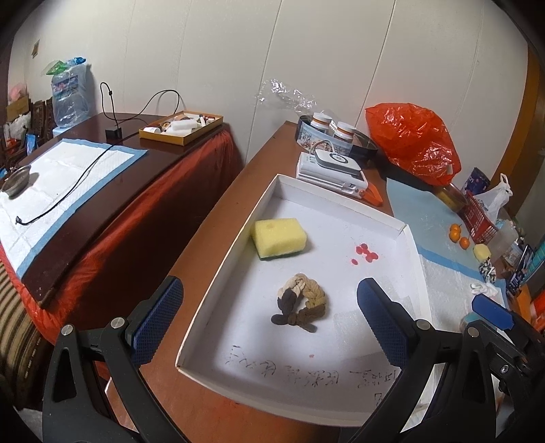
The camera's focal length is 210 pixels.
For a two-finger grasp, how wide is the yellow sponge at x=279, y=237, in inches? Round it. 2 inches
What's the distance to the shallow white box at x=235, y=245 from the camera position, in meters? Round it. 0.22 meters
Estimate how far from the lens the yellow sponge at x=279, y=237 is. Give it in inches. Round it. 10 inches
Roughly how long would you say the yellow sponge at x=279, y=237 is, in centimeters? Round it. 7 centimeters
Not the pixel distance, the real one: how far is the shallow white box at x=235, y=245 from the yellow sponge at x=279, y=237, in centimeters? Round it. 6 centimeters
